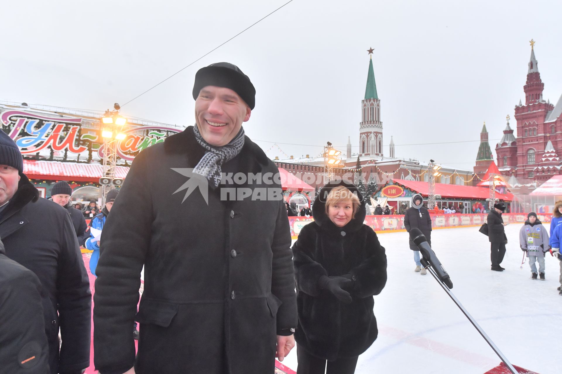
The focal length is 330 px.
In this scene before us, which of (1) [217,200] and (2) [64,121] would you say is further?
(2) [64,121]

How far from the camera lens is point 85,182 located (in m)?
14.8

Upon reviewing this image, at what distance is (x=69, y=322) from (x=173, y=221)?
658 millimetres

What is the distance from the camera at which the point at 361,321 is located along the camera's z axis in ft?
6.23

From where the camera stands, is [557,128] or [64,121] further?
[557,128]

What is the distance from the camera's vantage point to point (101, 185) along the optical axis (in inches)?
590

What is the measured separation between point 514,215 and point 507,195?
1075 cm

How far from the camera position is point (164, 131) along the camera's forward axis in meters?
18.7

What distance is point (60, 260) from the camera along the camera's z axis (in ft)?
4.28

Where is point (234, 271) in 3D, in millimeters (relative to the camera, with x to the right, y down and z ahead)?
(-163, 295, 1157)

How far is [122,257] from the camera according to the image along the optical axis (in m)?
1.05

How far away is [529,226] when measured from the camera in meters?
6.22

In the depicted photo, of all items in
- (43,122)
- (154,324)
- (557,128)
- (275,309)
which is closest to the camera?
(154,324)

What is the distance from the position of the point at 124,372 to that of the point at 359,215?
147 centimetres

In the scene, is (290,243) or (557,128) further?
(557,128)

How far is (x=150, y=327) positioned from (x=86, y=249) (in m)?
9.96

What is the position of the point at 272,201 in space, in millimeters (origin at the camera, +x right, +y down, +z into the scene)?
(-37, 60, 1399)

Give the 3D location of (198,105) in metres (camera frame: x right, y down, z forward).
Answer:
(-0.32, -0.31, 1.26)

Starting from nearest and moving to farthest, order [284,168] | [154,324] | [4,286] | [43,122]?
[4,286] → [154,324] → [43,122] → [284,168]

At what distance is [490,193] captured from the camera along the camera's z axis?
24766mm

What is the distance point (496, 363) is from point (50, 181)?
15936 millimetres

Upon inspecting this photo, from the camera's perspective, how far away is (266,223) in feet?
4.25

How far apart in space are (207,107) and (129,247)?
22.5 inches
